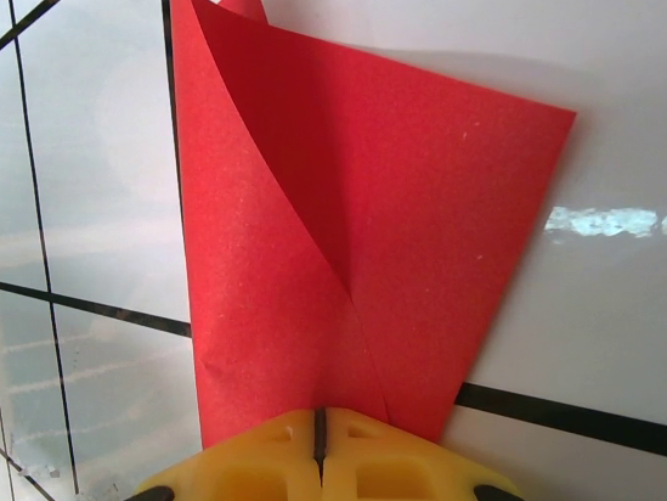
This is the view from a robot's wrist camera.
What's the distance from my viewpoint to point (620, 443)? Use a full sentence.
Point (620, 443) has a depth from the camera of 2.5 inches.

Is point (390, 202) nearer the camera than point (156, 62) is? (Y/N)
Y

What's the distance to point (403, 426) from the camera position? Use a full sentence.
Along the camera's viewing axis, point (403, 426) is 3.2 inches out.

